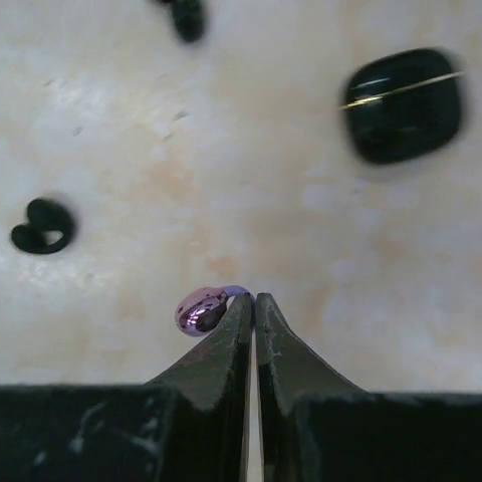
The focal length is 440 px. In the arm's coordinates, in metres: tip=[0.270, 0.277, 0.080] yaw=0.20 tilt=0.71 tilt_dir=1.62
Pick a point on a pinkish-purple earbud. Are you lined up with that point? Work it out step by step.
Pinkish-purple earbud: at (202, 308)
Going straight down, the gripper lands at: (241, 265)
Error right in the image: about -0.017 m
Error up in the image: about 0.001 m
Image right, in the arm's axes = (cos(yaw), sin(yaw)) = (cos(0.20), sin(0.20)) = (0.980, 0.199)
Image up, in the arm's axes = (-sin(yaw), cos(yaw)) = (-0.199, 0.980)
Move = error right * image right + error up * image up = -0.017 * (0.980, 0.199) + 0.001 * (-0.199, 0.980) = (-0.017, -0.002) m
Target = tip + move = (0.270, 0.277) + (-0.017, -0.002) = (0.253, 0.275) m
Length of the move = sqrt((-0.017)^2 + (-0.002)^2) = 0.017 m
Lined up (within 0.02 m)? 0.017 < 0.02, so yes
